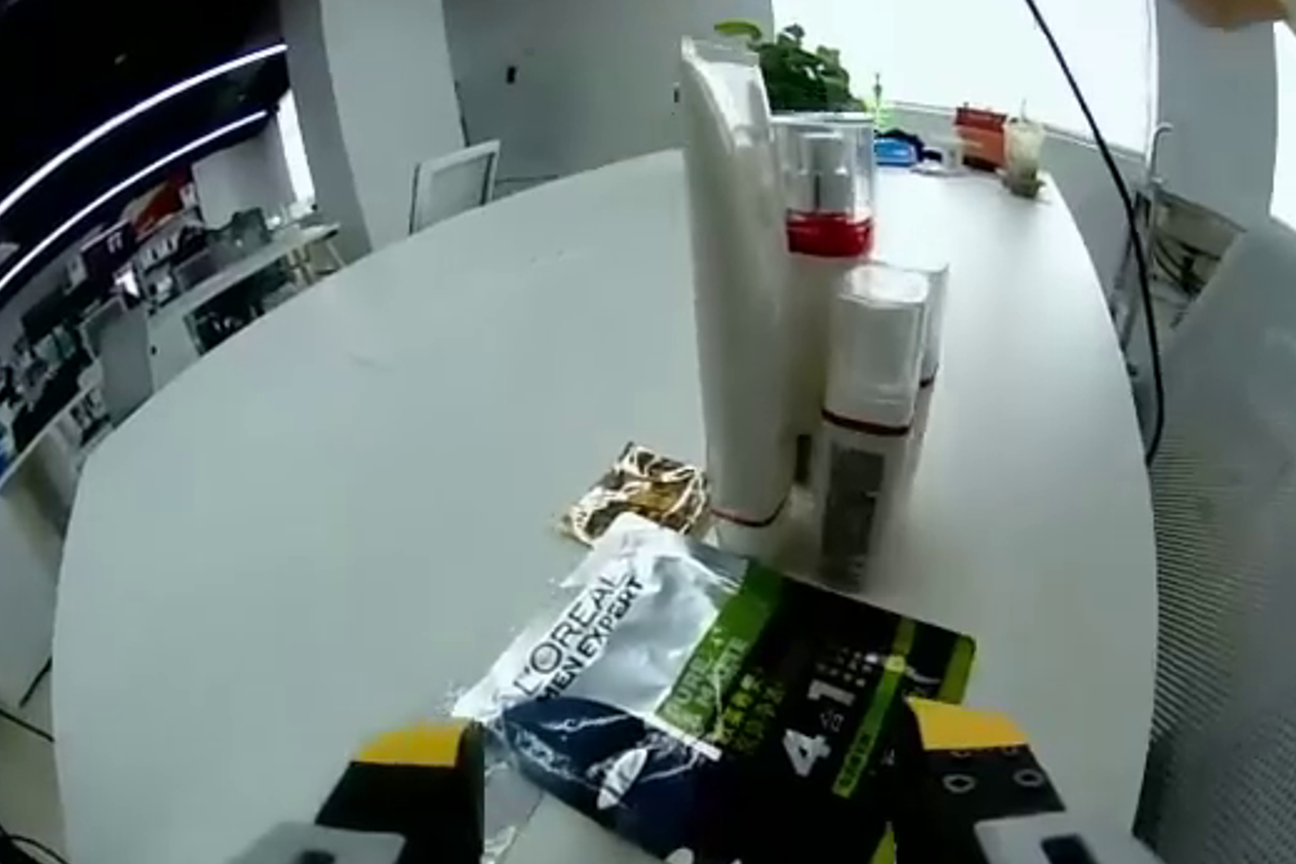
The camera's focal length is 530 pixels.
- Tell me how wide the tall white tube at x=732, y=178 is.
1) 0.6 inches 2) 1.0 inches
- 2
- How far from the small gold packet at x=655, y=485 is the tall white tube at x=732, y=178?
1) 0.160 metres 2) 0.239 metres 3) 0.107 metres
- 1
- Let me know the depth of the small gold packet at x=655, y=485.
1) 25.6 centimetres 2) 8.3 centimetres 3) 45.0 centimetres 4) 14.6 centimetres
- 1
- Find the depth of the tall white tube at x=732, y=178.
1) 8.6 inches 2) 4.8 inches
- 2
